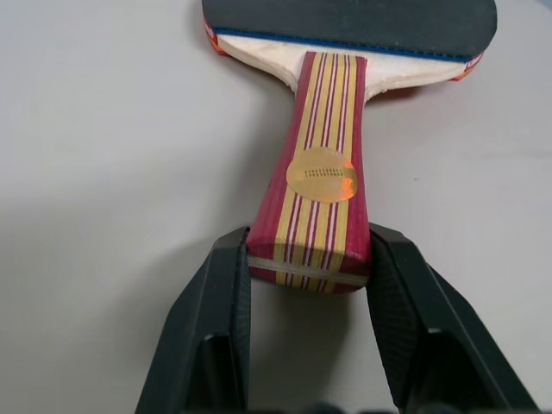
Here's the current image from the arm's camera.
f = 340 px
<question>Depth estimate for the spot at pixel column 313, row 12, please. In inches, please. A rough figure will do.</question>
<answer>5 inches.</answer>
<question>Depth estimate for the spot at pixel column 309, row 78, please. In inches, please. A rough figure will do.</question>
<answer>5 inches.</answer>
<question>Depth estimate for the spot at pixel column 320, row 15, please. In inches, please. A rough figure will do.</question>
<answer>5 inches.</answer>
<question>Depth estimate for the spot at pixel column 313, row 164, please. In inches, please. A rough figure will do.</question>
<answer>4 inches.</answer>
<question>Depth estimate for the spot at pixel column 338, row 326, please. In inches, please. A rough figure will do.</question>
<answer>4 inches.</answer>
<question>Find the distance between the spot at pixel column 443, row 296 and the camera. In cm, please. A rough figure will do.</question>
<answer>6 centimetres.</answer>
